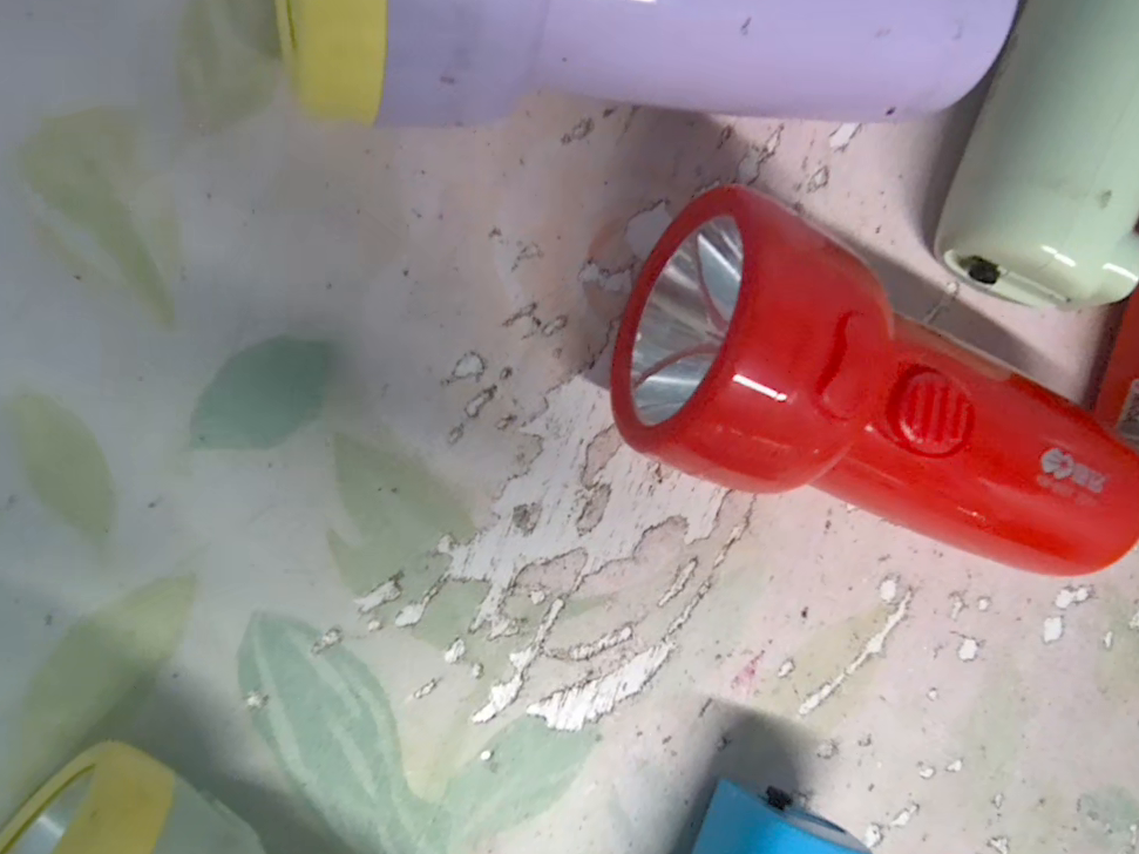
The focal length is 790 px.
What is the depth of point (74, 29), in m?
0.12
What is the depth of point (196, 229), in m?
0.13
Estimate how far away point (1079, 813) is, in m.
0.24
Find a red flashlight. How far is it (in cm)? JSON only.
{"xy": [778, 385], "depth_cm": 12.4}
